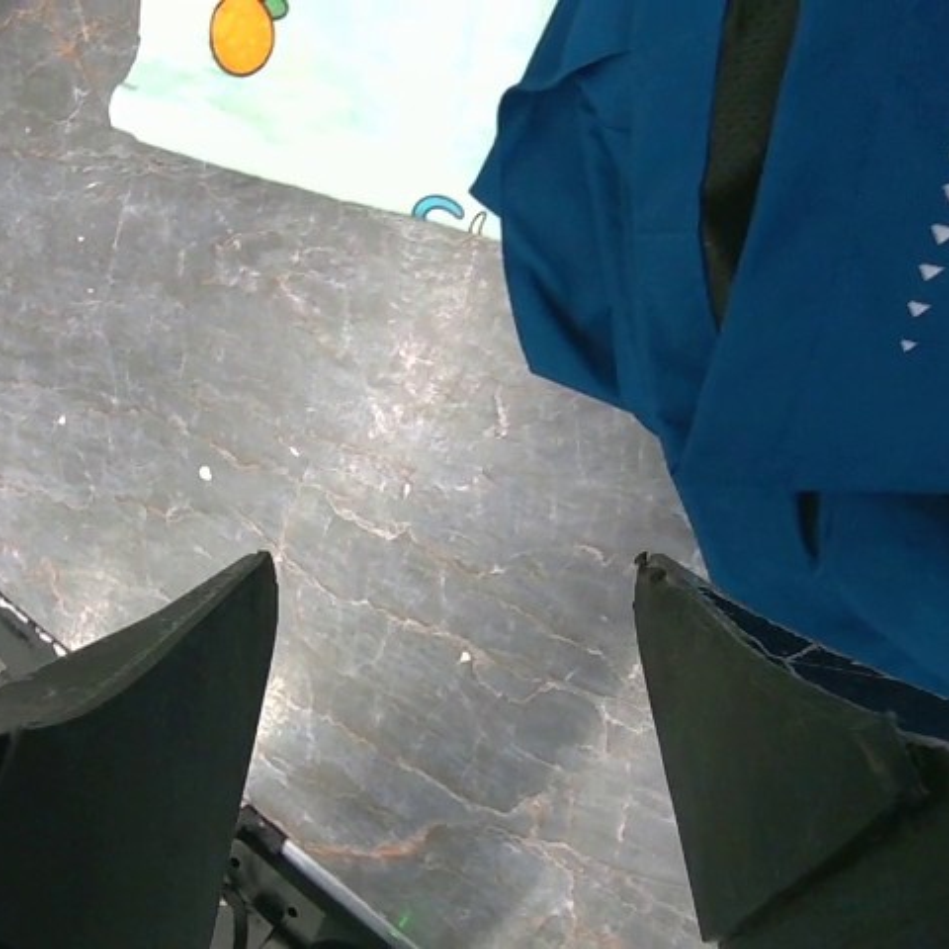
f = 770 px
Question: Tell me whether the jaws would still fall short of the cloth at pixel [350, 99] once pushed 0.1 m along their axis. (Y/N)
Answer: Y

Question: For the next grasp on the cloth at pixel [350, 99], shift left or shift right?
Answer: Going by the photo, left.

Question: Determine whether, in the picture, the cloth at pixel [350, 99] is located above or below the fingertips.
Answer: In the picture, the cloth at pixel [350, 99] is above the fingertips.

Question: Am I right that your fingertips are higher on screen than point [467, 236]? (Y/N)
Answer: N.

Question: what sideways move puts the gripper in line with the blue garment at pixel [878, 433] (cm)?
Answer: Estimate: 10.4 cm to the right.

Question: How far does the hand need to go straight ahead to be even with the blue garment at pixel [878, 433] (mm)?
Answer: Looks like 45 mm.

